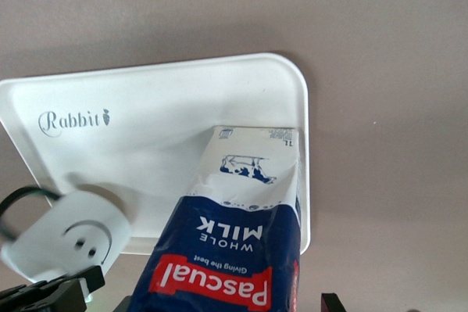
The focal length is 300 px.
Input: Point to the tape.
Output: Tape not found.
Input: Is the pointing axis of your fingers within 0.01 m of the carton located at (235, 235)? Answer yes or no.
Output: No.
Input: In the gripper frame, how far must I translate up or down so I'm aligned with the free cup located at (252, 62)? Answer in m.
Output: Not in the image.
